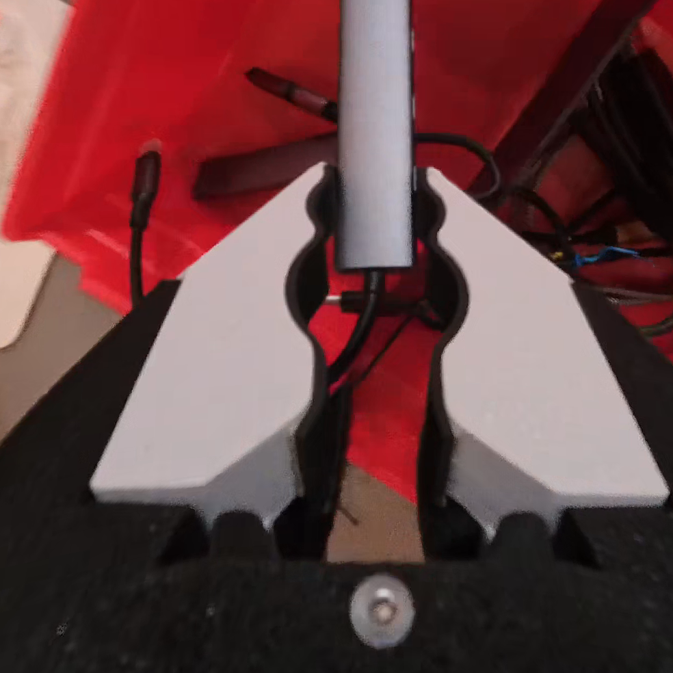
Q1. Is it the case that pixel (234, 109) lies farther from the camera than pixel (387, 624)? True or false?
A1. True

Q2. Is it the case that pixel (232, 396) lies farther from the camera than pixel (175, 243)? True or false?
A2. False

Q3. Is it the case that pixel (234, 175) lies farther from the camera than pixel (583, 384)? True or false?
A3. True

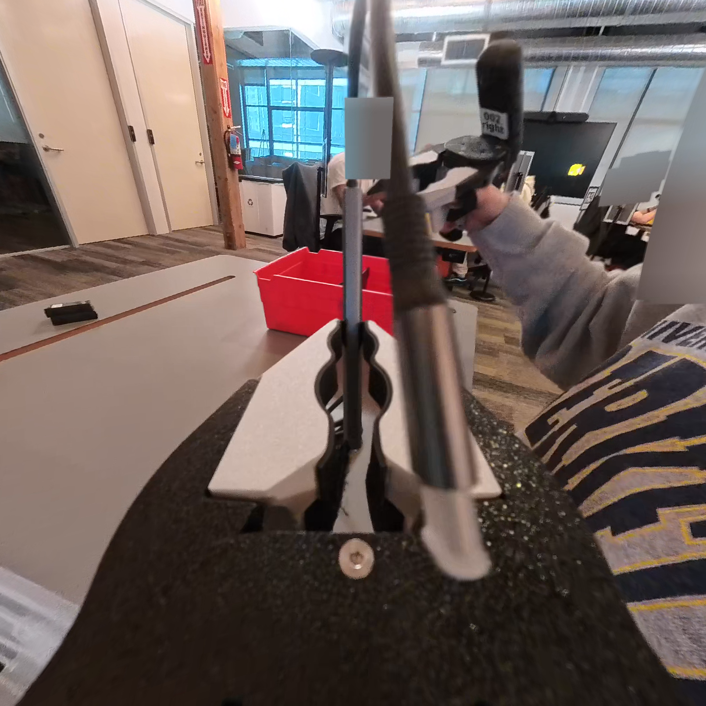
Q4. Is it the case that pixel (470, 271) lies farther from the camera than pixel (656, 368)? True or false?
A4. True

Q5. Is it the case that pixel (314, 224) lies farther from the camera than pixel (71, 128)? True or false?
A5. False

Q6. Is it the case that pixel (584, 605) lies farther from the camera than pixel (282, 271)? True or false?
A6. False

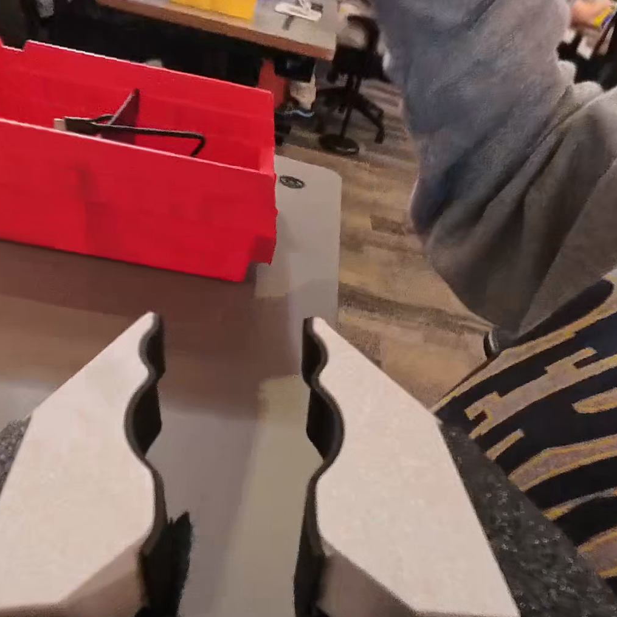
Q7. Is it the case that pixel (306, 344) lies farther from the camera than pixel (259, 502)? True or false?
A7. False

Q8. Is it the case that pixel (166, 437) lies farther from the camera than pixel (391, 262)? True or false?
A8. False

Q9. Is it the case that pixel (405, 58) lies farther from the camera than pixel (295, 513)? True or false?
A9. True

